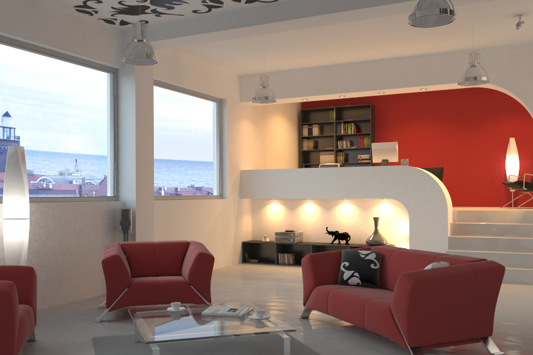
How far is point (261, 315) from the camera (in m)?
4.50
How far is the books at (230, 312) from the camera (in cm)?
474.9
